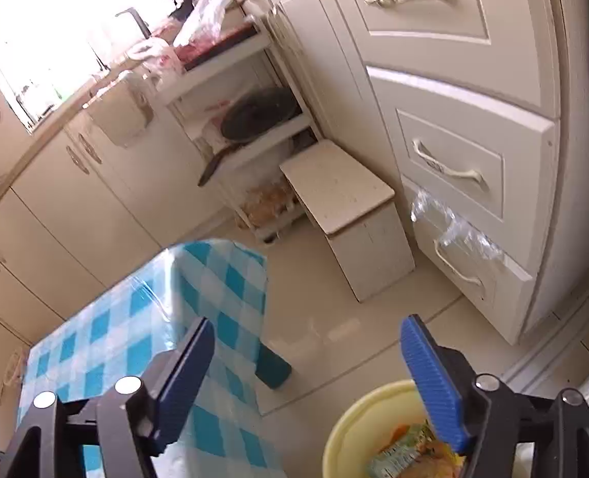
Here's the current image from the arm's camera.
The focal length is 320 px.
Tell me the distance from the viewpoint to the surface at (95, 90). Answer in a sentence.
In camera coordinates, the surface at (95, 90) has a depth of 81.7cm.
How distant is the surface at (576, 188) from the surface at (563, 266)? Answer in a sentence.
From the surface at (563, 266) to the surface at (576, 188) it is 17.2cm.
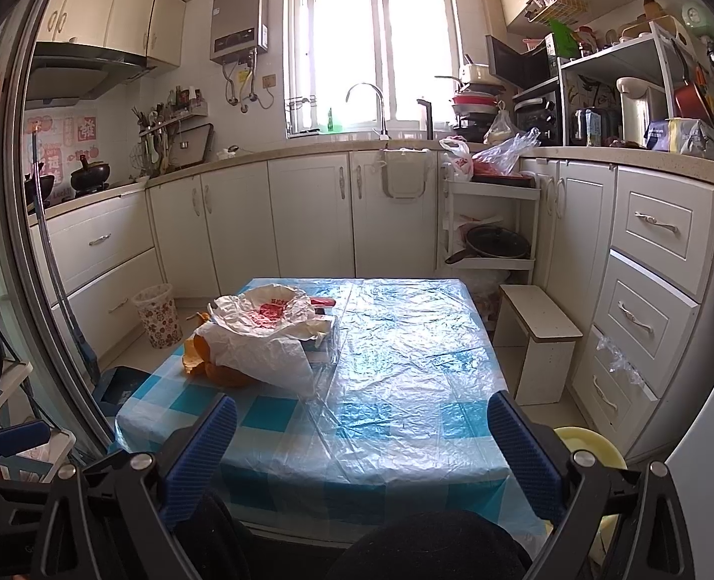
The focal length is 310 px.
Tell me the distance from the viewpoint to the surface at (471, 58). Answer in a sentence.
In camera coordinates, the surface at (471, 58) has a depth of 128.6cm.
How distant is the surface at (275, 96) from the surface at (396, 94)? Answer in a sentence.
From the surface at (396, 94) to the surface at (275, 96) it is 73.8cm.
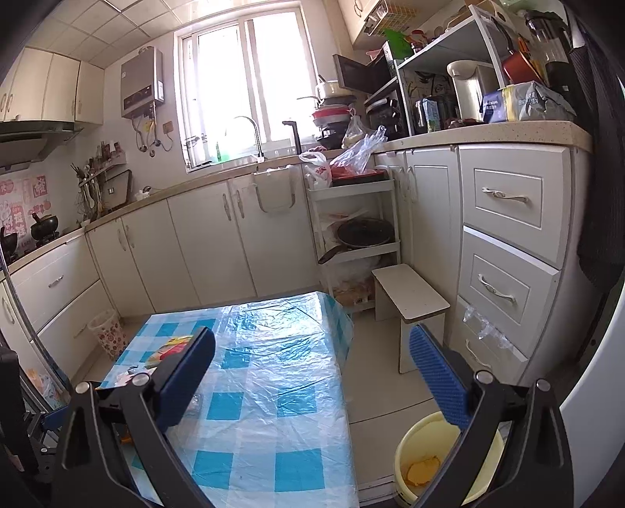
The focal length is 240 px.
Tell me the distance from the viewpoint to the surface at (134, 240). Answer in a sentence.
In camera coordinates, the surface at (134, 240) has a depth of 112.7cm.
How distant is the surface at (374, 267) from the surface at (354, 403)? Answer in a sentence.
From the surface at (354, 403) to the surface at (374, 267) it is 61.8cm.
